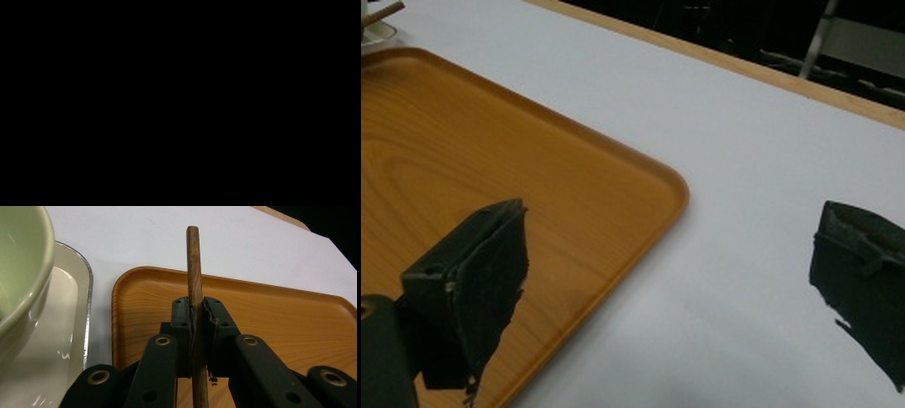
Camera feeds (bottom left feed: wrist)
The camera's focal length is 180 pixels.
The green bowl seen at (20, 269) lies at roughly 90 mm from the camera.
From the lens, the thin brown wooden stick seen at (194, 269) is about 104 mm away.
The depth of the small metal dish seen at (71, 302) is 121 mm.
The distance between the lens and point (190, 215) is 252 mm.
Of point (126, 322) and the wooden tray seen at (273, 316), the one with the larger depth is the wooden tray seen at (273, 316).
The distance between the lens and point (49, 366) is 98 mm.
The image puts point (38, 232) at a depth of 71 mm.
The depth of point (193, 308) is 98 mm.
